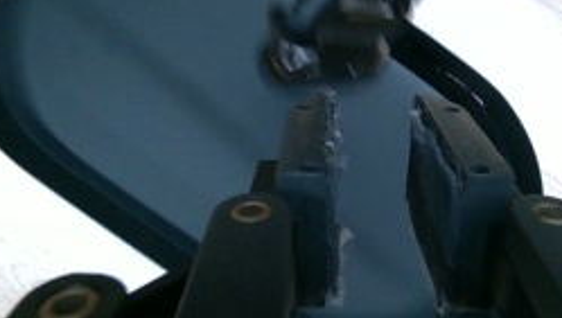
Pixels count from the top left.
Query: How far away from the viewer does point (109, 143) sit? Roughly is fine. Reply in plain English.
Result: Seen from the camera, point (109, 143) lies at a depth of 0.26 m.
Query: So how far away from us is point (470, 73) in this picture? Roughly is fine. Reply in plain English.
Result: From where the picture was taken, point (470, 73) is about 0.22 m away.
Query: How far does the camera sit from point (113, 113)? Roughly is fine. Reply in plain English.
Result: The estimated depth of point (113, 113) from the camera is 0.26 m.
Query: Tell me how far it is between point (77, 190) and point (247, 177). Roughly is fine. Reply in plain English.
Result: The segment joining point (77, 190) and point (247, 177) has a length of 0.09 m.
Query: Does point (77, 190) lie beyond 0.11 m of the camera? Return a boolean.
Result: true
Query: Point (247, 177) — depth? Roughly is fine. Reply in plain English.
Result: Along the camera's viewing axis, point (247, 177) is 0.25 m out.
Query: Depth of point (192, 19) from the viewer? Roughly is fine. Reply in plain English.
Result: From the lens, point (192, 19) is about 0.25 m away.
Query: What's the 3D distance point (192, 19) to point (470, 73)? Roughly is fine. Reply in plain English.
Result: Point (470, 73) lies at a distance from point (192, 19) of about 0.14 m.
